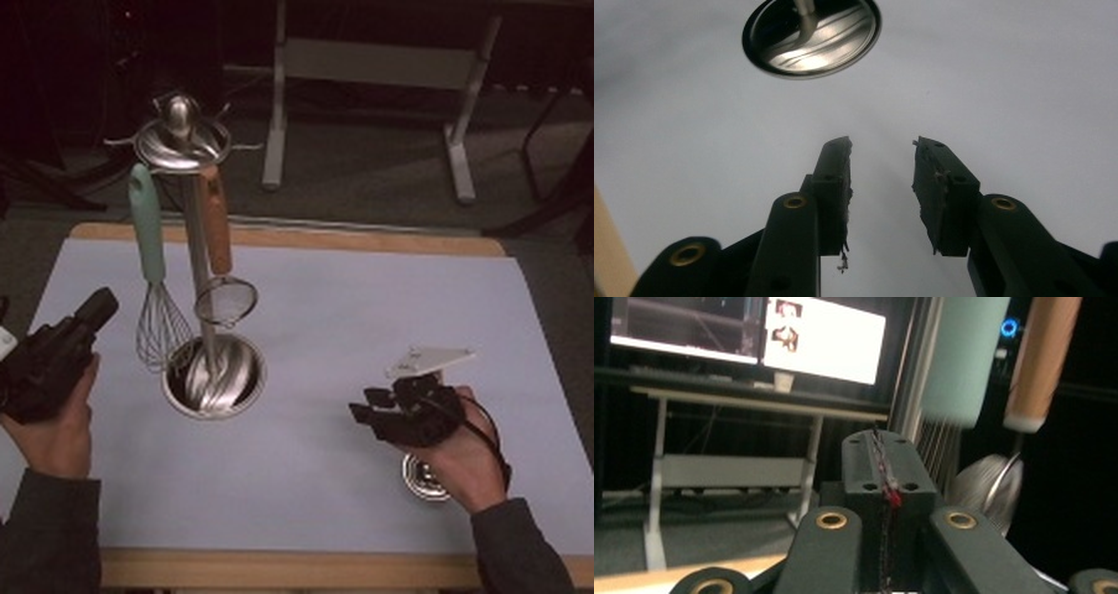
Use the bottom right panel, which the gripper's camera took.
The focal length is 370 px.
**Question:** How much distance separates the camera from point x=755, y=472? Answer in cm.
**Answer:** 178.6 cm.

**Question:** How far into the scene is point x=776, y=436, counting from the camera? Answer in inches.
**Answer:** 80.5 in.

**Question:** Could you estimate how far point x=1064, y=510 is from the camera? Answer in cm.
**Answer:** 129.3 cm.

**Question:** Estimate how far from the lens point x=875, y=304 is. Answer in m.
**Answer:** 2.287 m.

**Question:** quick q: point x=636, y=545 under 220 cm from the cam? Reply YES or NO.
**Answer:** YES.

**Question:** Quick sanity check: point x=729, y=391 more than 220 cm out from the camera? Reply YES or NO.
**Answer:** NO.

